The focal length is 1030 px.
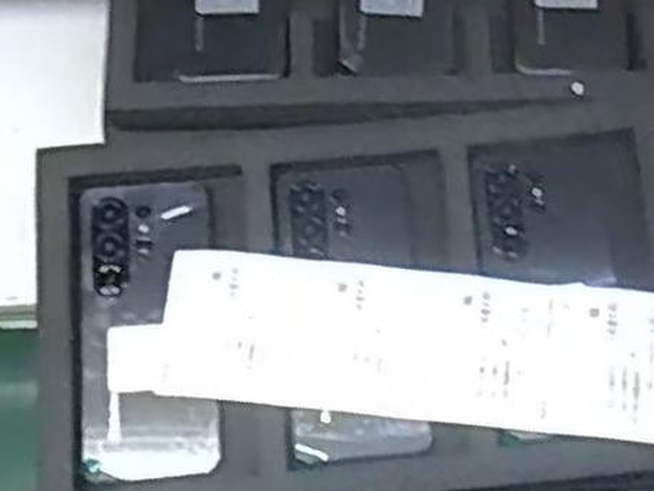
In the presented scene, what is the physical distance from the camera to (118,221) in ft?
1.993

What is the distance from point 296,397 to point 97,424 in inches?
4.45

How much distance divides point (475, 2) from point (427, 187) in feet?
0.535

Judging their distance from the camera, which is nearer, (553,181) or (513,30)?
(553,181)

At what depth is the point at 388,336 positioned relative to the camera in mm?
578

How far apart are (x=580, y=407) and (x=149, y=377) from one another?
24.0 centimetres

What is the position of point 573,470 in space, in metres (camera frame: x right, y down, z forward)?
(0.136, 0.123, 0.561)

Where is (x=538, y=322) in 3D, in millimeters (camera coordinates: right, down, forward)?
(118, 43, 575)

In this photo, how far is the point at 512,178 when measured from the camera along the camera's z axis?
0.604 metres

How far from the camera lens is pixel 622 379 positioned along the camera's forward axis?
565 mm

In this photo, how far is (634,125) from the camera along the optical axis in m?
0.604

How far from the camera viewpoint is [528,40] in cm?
68.2

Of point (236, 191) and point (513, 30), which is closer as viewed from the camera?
point (236, 191)

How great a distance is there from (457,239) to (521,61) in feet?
0.487

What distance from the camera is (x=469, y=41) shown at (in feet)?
2.241

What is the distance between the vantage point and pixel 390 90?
0.662 metres

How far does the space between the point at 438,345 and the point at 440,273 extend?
0.135ft

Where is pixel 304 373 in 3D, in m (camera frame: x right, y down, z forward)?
(-0.012, 0.071, 0.577)

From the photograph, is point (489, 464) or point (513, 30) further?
point (513, 30)

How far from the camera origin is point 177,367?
0.585m

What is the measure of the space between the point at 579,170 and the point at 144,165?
0.255 meters
